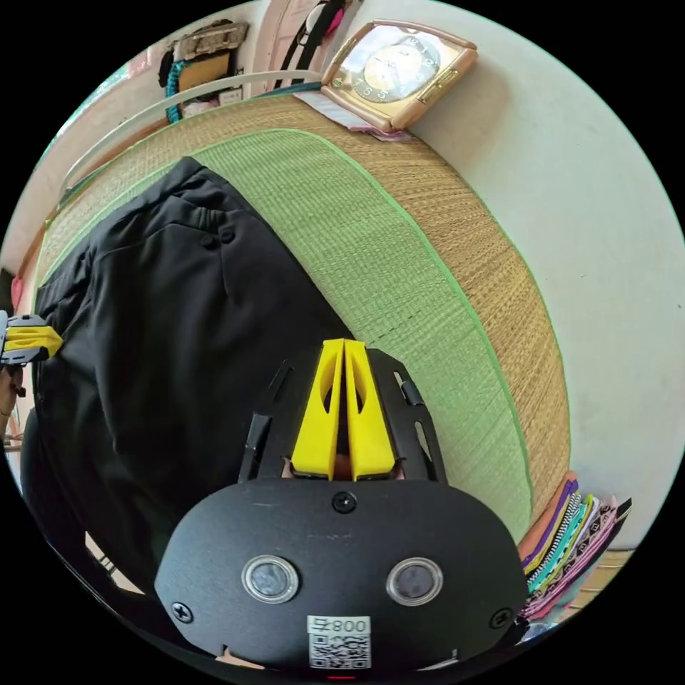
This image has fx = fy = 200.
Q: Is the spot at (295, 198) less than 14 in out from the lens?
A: yes
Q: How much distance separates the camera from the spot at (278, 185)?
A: The spot at (278, 185) sits 8.2 in from the camera.
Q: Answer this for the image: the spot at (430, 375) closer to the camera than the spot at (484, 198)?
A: yes
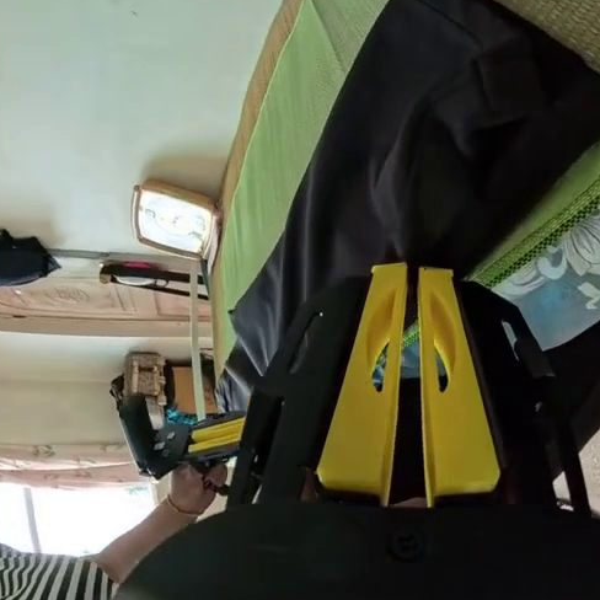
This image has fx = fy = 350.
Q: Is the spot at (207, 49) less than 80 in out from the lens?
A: yes
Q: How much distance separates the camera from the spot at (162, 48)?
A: The spot at (162, 48) sits 32.8 in from the camera.
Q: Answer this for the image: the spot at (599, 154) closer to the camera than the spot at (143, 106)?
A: yes
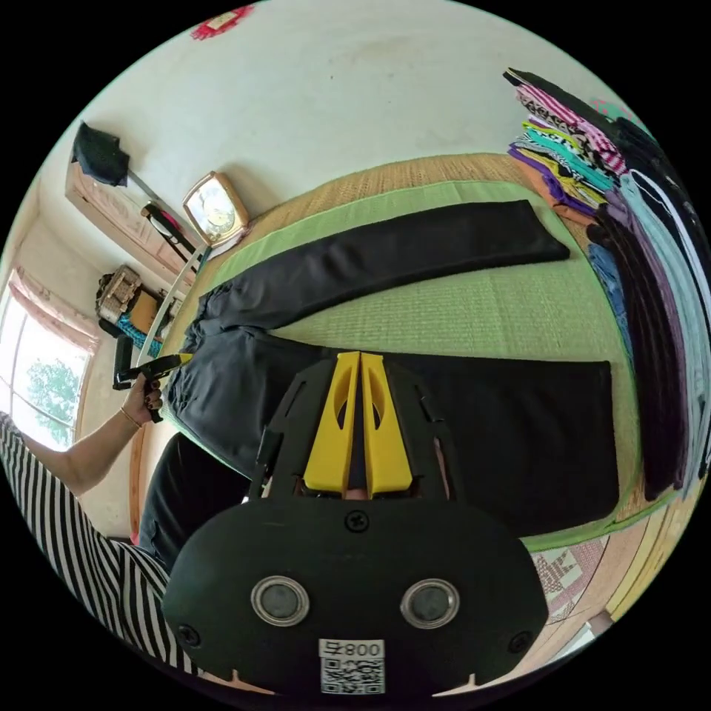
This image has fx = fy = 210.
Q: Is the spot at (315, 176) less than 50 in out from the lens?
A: yes
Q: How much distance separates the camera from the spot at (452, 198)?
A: The spot at (452, 198) sits 14.3 in from the camera.
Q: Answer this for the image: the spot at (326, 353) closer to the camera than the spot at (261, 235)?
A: yes
